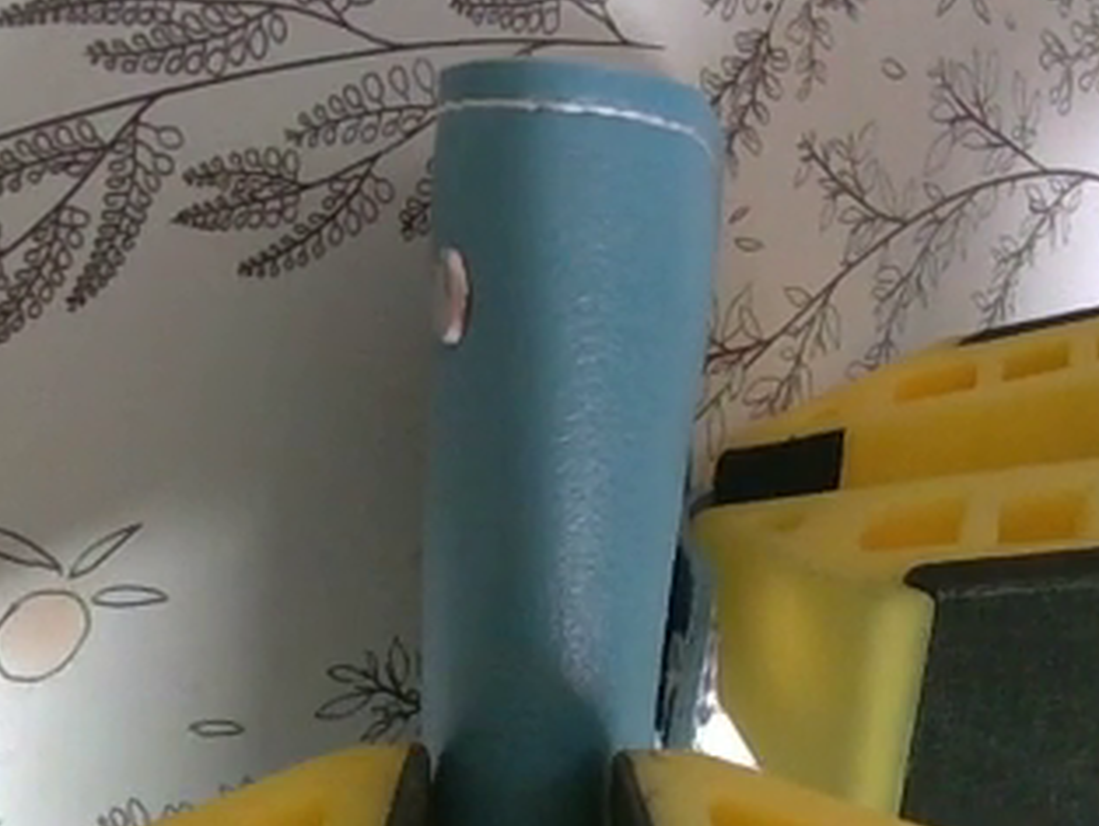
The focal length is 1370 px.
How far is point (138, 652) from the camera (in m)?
0.121
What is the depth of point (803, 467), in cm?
15.9
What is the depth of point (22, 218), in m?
0.108
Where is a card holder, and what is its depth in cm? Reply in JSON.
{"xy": [558, 449], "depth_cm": 8.5}
